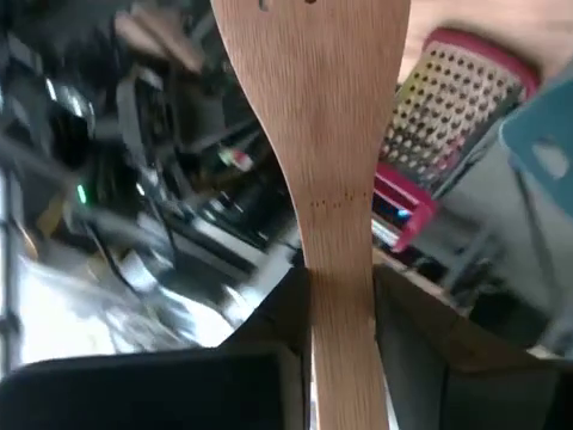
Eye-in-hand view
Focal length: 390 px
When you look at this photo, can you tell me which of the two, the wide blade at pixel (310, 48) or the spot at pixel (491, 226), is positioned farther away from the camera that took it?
The farther one is the spot at pixel (491, 226).
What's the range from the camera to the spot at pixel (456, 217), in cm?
Depth: 364.7 centimeters.
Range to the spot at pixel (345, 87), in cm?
I'd estimate 9.9 centimeters.
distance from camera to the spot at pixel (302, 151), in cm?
It's roughly 10.1 centimeters from the lens.
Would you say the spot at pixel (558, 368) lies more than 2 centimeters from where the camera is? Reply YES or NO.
YES
